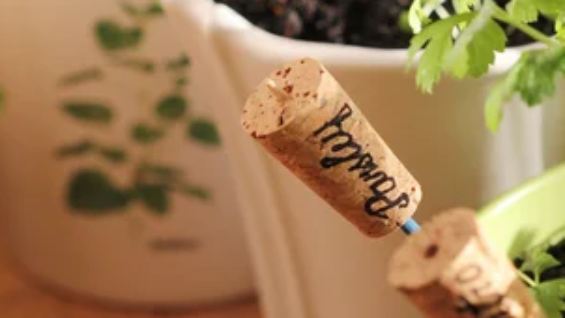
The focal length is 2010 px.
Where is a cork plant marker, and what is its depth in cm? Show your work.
Pixel: (332, 146)
Opposite edges: (264, 79), (410, 227)
Size in pixels = √((410 - 264)² + (227 - 79)²) = 208 px
Actual size ≈ 4.4 cm
Depth = focal length × actual size / size in pixels = 2010 × 4.4 / 208 = 42.5 cm
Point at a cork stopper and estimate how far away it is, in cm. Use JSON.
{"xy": [483, 307], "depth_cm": 40.1}
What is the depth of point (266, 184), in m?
0.616
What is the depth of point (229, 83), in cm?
59.9
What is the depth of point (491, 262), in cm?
39.9
